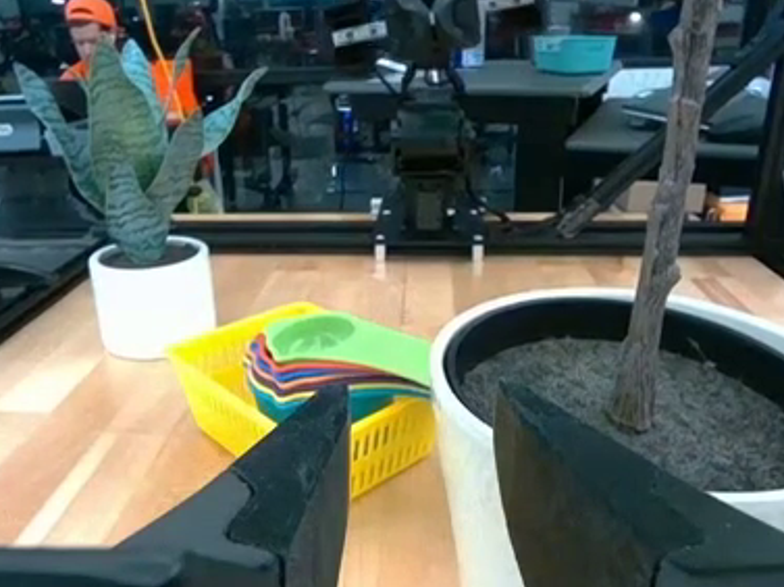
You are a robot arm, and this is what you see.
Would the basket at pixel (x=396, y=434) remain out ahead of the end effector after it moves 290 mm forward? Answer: No.
